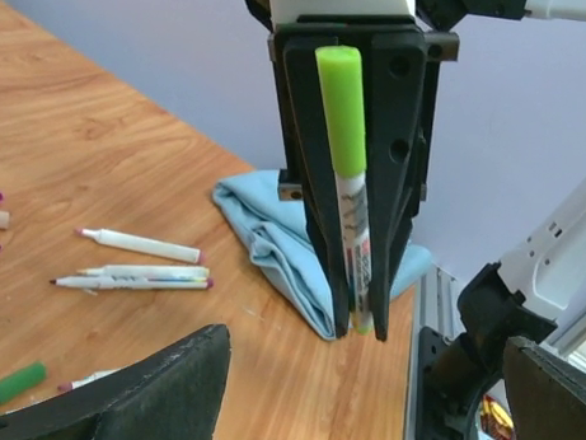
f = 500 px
1. What's the depth to the light blue cloth at (266, 223) in cm? Write numbers in words.
fifty-six centimetres
2. I'm curious how wide the green cap at (337, 61) is. Give it in cm. Write numbers in words.
one centimetre
3. What does the green cap at (337, 61) measure lengthwise in cm? Write numbers in words.
four centimetres
4. I'd like the distance from the camera to the green cap at (337, 61). Give it in cm. Write numbers in words.
thirteen centimetres
